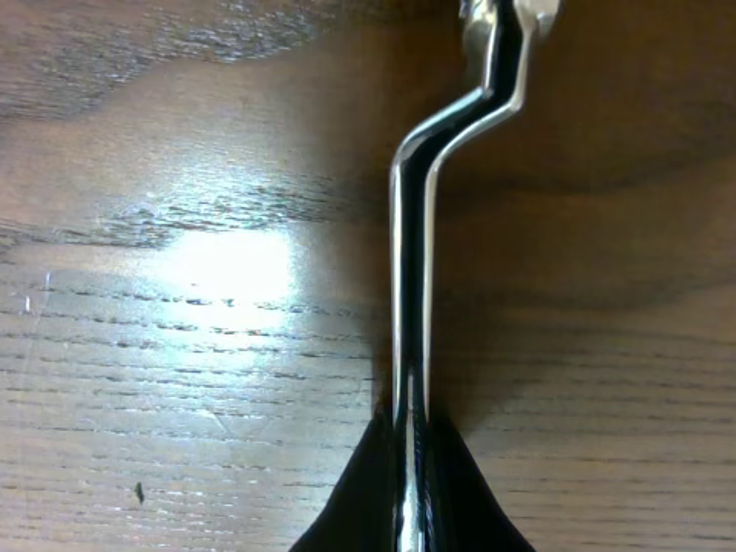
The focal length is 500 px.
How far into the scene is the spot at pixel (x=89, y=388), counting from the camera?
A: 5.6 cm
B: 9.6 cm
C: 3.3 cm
B
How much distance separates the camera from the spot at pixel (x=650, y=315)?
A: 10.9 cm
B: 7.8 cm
B
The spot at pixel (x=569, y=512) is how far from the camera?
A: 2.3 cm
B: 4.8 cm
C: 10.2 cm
C
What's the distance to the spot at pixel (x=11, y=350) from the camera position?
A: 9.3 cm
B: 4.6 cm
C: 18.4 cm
A
